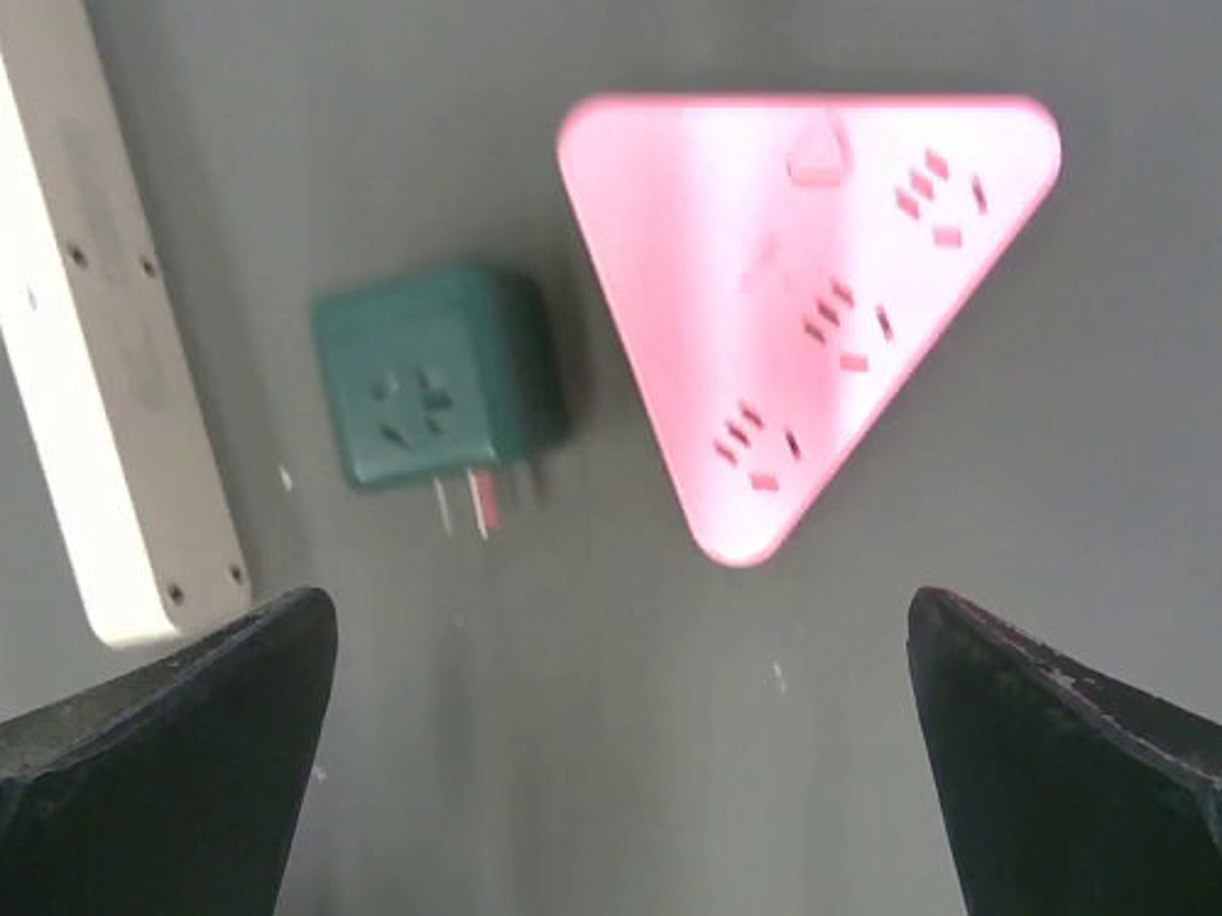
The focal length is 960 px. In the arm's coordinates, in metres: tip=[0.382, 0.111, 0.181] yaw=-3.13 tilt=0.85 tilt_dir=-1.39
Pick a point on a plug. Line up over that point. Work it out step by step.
Plug: at (439, 353)
Spot straight below the gripper: (709, 530)
Offset right in the image ≈ -0.072 m
Offset up in the image ≈ 0.049 m
Image right, in the arm's axes = (cos(yaw), sin(yaw)) = (cos(-3.13), sin(-3.13)) = (-1.000, -0.012)
Image up, in the arm's axes = (-sin(yaw), cos(yaw)) = (0.012, -1.000)
Move = offset right * image right + offset up * image up = -0.072 * (-1.000, -0.012) + 0.049 * (0.012, -1.000) = (0.073, -0.048) m
Goal = tip + move = (0.382, 0.111) + (0.073, -0.048) = (0.455, 0.063) m
Distance to move = sqrt(0.073^2 + (-0.048)^2) = 0.087 m
Already lined up (within 0.02 m)? 0.087 >= 0.02, so no
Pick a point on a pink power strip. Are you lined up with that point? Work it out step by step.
Pink power strip: at (787, 248)
Spot straight below the gripper: (709, 530)
Offset right in the image ≈ 0.022 m
Offset up in the image ≈ 0.078 m
Image right, in the arm's axes = (cos(yaw), sin(yaw)) = (cos(-3.13), sin(-3.13)) = (-1.000, -0.012)
Image up, in the arm's axes = (-sin(yaw), cos(yaw)) = (0.012, -1.000)
Move = offset right * image right + offset up * image up = 0.022 * (-1.000, -0.012) + 0.078 * (0.012, -1.000) = (-0.021, -0.078) m
Goal = tip + move = (0.382, 0.111) + (-0.021, -0.078) = (0.361, 0.033) m
Distance to move = sqrt((-0.021)^2 + (-0.078)^2) = 0.081 m
Lined up (within 0.02 m)? 0.081 >= 0.02, so no
